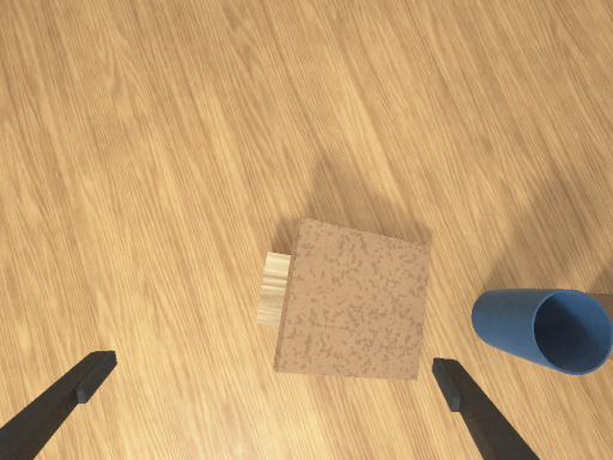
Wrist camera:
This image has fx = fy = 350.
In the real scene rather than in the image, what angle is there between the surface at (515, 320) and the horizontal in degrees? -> 90 deg.
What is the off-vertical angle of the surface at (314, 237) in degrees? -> 70 deg.
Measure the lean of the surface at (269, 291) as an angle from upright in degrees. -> 90 deg.
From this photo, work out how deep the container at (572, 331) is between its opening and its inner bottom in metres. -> 0.079 m.
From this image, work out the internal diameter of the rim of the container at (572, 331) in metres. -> 0.053 m.
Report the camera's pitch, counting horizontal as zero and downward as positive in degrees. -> 81 deg.
